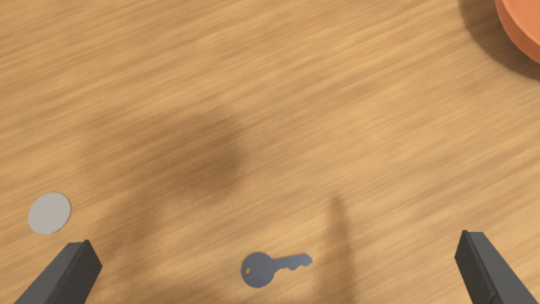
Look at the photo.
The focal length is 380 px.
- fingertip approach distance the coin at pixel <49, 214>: 9.1 centimetres
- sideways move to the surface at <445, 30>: right: 11.4 centimetres
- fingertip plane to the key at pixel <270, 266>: 6.2 centimetres
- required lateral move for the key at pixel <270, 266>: left
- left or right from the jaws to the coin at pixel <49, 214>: left
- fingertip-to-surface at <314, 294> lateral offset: right: 1.4 centimetres
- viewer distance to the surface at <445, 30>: 28.0 centimetres
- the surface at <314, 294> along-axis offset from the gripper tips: 5.1 centimetres
